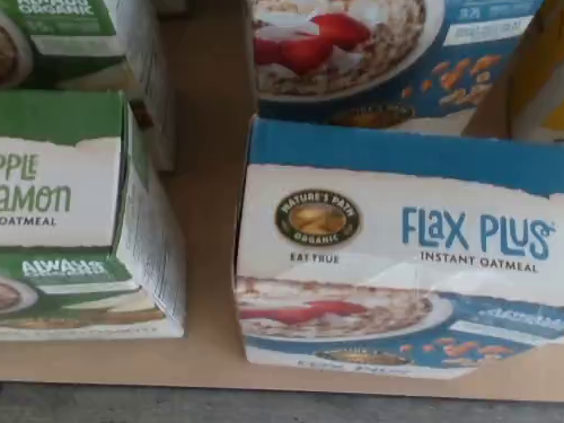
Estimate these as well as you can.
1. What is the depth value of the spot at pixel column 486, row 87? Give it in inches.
roughly 14.4 in
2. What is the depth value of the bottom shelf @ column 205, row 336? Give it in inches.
roughly 16.8 in
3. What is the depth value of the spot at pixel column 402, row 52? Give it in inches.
roughly 12.8 in
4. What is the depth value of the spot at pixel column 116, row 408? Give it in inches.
roughly 19.3 in
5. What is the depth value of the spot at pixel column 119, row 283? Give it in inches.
roughly 10.5 in
